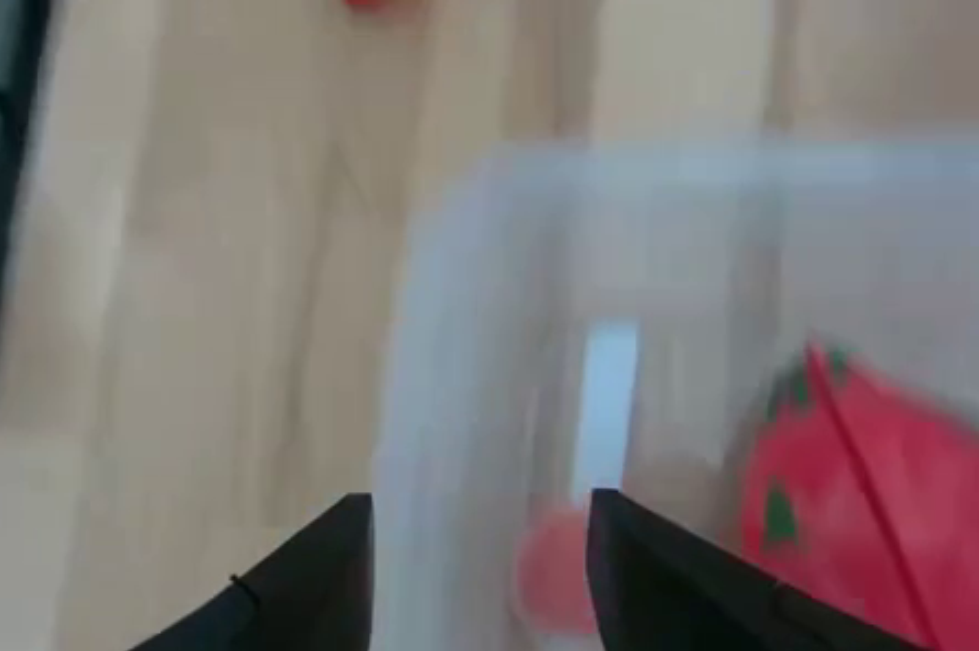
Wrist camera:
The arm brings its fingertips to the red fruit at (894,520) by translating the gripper 6.6 cm to the right, 0.1 cm down and 0.2 cm forward.
